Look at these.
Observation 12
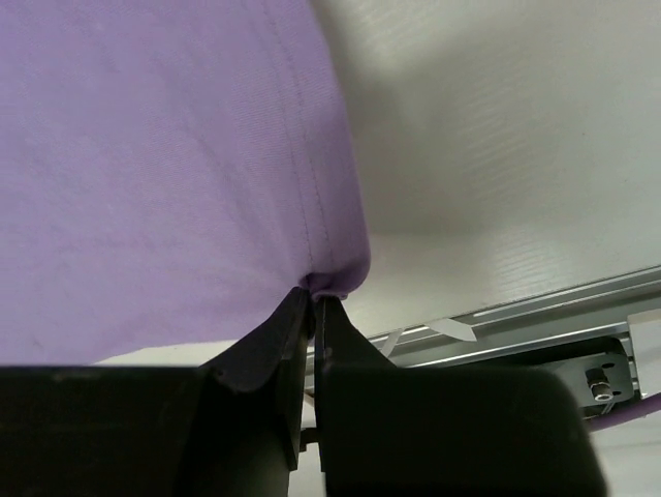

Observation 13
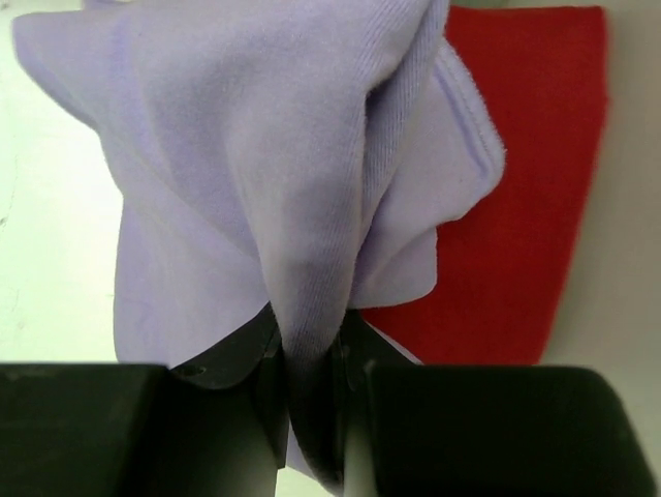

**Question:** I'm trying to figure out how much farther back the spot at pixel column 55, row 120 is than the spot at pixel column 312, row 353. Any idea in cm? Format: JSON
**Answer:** {"value_cm": 20.8}

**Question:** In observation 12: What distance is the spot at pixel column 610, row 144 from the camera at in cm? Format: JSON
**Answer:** {"value_cm": 13.5}

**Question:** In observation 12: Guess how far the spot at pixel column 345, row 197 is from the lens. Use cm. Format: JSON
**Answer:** {"value_cm": 15.6}

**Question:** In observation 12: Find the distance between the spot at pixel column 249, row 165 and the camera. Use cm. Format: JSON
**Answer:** {"value_cm": 15.0}

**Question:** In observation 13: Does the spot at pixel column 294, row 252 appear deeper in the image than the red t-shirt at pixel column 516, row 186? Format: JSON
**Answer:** {"value": false}

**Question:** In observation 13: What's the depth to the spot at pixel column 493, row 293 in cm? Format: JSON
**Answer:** {"value_cm": 23.9}

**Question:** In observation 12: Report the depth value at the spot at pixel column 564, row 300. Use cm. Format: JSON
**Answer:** {"value_cm": 19.9}

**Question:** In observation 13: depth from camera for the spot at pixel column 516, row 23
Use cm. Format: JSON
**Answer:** {"value_cm": 21.7}

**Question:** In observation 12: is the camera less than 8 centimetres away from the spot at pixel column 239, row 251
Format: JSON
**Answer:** {"value": false}

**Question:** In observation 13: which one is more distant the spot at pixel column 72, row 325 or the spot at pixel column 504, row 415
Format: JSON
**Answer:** {"value": "spot at pixel column 72, row 325"}

